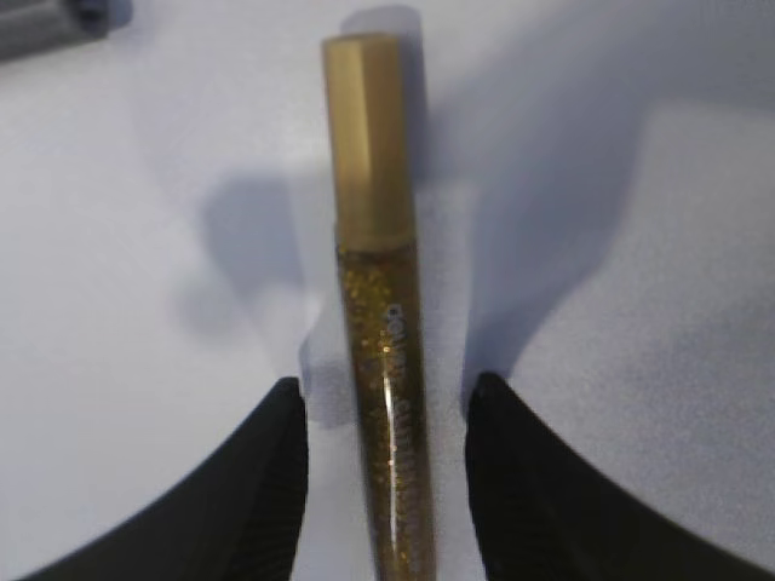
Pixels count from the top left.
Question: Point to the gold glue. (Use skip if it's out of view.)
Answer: 377,218

